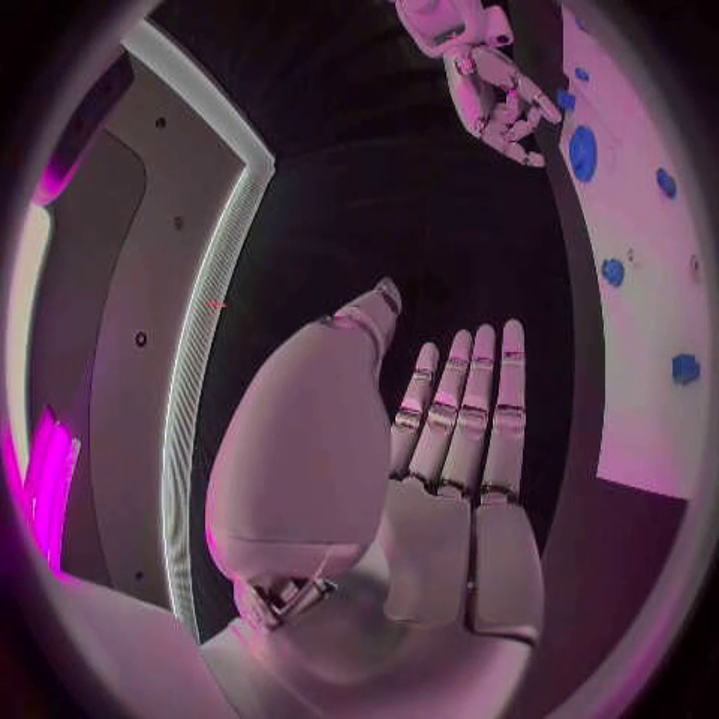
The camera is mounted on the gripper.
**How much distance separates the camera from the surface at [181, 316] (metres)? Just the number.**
1.054

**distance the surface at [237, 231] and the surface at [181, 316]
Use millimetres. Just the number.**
623

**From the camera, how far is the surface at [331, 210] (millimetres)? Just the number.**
888

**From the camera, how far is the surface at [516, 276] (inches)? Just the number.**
19.7

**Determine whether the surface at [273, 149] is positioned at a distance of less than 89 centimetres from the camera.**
No.

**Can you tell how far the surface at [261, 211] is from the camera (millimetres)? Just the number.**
1221

